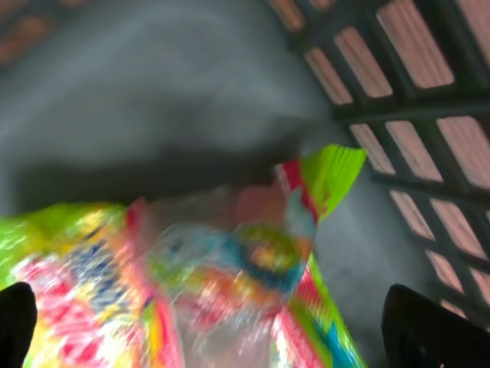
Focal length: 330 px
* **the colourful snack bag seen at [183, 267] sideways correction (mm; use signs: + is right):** -8
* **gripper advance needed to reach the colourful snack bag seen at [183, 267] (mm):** 37
